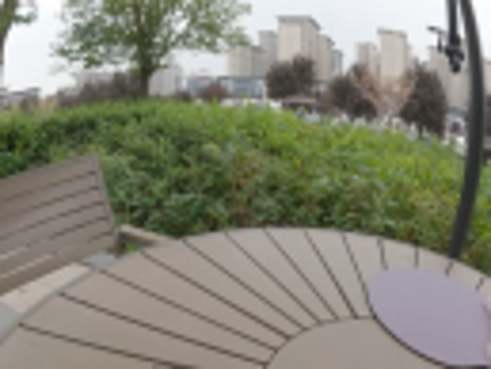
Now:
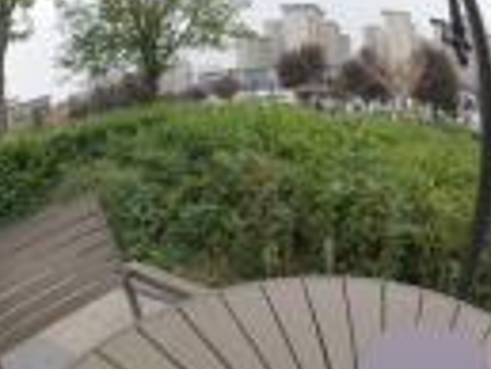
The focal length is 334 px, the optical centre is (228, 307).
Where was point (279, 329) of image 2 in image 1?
[287, 260]
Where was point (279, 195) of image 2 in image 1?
[265, 189]
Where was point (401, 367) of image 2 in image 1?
[408, 294]
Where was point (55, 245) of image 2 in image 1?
[51, 198]
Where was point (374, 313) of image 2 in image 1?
[375, 257]
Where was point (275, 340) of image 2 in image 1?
[286, 268]
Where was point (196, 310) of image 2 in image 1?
[202, 242]
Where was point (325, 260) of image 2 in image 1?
hidden
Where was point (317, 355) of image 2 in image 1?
[327, 280]
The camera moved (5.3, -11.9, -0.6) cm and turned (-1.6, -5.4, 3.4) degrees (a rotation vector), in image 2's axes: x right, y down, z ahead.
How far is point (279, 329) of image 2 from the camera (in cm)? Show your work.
Same point in image 1: (287, 260)
Lens distortion: small
Without the rotation = (287, 260) rotated by (1.6, 5.4, -3.4) degrees = (317, 245)
Parallax in y = 245 - 329 = -84 px
Pixels from centre = 245 - 307 = -62 px
Depth = (focal length * move down - pixels from centre * move ahead) / parallax = (334 * (-11.9) - (-62) * (-0.6)) / (-84) = (-3974.6 - 37.2) / (-84) = -4011.8 / (-84) = 47.8 cm
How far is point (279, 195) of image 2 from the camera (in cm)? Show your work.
Same point in image 1: (265, 189)
Lens distortion: too large to triangulate
Depth ≈ 178.4 cm
